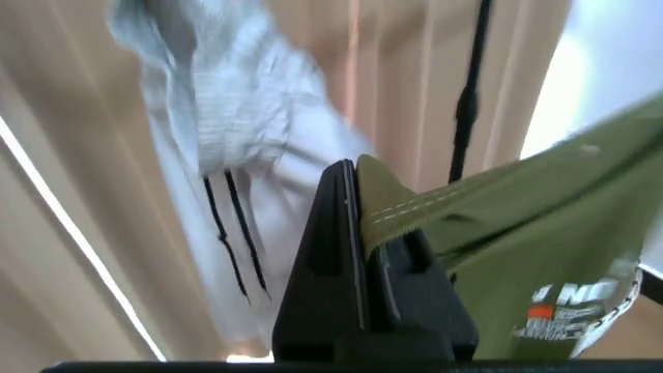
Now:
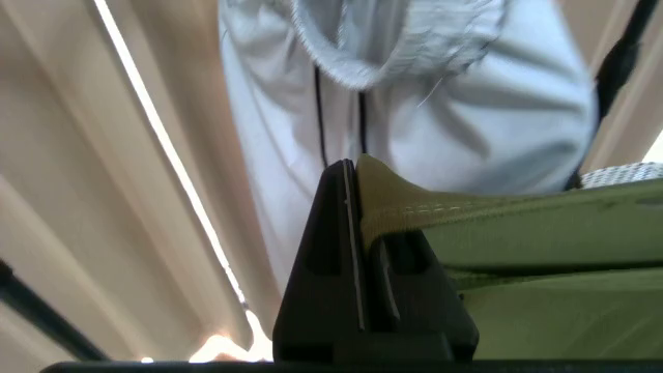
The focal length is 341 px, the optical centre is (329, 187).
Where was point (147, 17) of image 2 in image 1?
[25, 85]
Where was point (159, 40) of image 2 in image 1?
[41, 108]
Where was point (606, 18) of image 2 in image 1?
[460, 66]
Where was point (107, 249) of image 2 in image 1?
out of view
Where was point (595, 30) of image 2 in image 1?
[453, 76]
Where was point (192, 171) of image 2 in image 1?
[92, 236]
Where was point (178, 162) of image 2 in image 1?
[75, 228]
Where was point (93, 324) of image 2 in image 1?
out of view
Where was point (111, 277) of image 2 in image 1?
out of view
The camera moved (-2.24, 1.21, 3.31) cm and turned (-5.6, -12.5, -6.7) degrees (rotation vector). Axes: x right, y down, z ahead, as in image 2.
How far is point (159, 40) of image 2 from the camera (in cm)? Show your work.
Same point in image 1: (41, 108)
Lens distortion: small
Without the rotation = (41, 108) rotated by (5.6, 12.5, 6.7) degrees = (155, 60)
Parallax in y = 60 - 40 = 20 px
Pixels from centre = 60 - 187 = -127 px
Depth = (focal length · move down - pixels from centre · move ahead) / parallax = (341 · 1.21 - (-127) · 3.31) / 20 = (412.61 - (-420.37)) / 20 = 832.98 / 20 = 41.6 cm
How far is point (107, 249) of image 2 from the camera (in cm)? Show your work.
Same point in image 1: out of view, so can't triangulate
Estimated depth ≈ 58.6 cm
